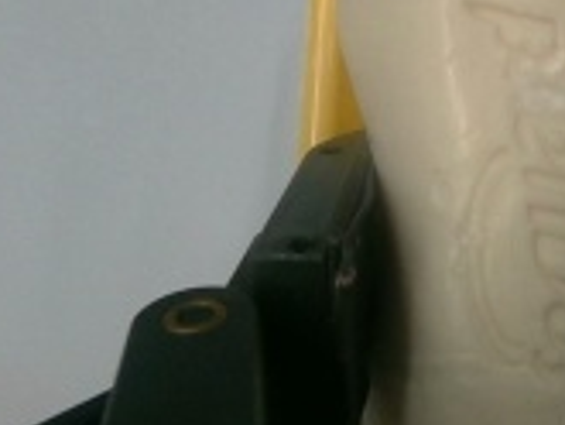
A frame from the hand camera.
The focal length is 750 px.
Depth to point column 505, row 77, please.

From where the picture was taken, point column 505, row 77 is about 6.7 centimeters away.

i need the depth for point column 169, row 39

The range from the camera to point column 169, row 39 is 18.0 centimeters.

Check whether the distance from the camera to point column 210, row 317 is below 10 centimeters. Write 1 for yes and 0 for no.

1

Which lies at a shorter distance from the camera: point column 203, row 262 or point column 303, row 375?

Comparing how far point column 203, row 262 and point column 303, row 375 are from the camera, the nearer is point column 303, row 375.

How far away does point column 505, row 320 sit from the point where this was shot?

The camera is separated from point column 505, row 320 by 7.0 centimeters.

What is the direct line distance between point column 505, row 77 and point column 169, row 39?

The distance from point column 505, row 77 to point column 169, row 39 is 12.5 centimeters.

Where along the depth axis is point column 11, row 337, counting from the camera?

Seen from the camera, point column 11, row 337 lies at a depth of 17.9 centimeters.

